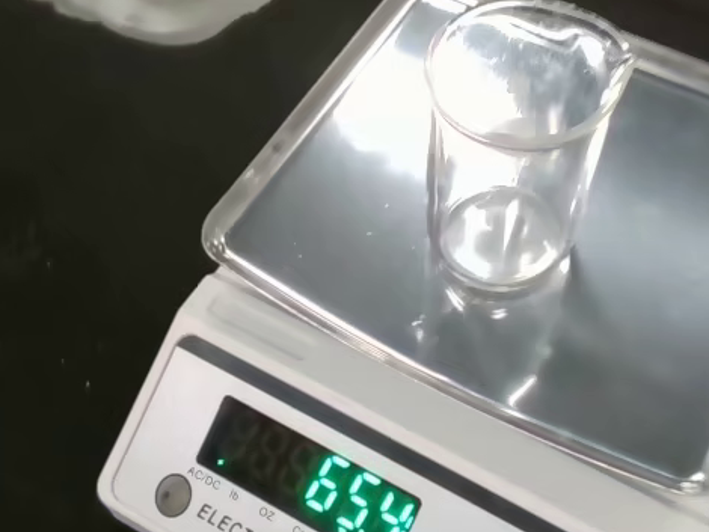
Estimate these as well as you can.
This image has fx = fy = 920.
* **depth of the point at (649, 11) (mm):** 466
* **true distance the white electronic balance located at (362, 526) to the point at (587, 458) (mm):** 76
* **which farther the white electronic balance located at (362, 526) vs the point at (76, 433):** point at (76, 433)
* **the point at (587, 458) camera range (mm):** 274
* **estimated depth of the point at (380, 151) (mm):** 332
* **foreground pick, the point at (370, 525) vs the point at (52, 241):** point at (370, 525)
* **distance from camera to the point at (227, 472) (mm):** 314
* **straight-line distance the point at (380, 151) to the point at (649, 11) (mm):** 212
